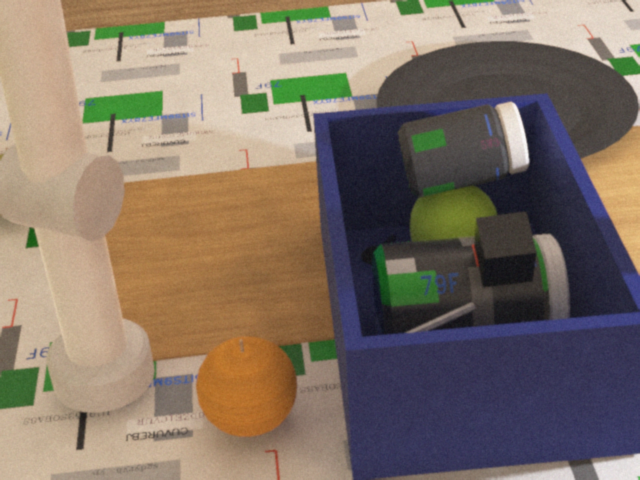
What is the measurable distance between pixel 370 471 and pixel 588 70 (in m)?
0.609

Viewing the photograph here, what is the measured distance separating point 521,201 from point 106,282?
39.4cm

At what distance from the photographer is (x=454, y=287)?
2.556 ft

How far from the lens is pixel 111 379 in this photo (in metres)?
0.792

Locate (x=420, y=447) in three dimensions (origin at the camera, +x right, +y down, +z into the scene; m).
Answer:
(0.068, 0.140, 0.730)

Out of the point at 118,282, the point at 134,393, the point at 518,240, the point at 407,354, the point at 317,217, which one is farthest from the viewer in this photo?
the point at 317,217

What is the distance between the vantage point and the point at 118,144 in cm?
113.2

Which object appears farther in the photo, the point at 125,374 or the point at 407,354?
the point at 125,374

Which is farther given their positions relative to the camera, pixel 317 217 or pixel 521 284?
pixel 317 217

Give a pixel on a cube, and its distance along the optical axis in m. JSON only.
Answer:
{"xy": [505, 249], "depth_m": 0.751}

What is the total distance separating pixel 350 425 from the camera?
71.3cm

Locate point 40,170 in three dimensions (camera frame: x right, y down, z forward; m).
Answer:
(-0.181, -0.045, 0.700)

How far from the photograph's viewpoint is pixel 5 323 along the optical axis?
2.970 feet

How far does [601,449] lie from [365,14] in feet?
2.489

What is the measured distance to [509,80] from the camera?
1184mm

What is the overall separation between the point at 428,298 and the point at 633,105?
44.3cm

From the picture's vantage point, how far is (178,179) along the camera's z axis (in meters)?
1.066

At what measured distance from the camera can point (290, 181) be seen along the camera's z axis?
3.453 ft
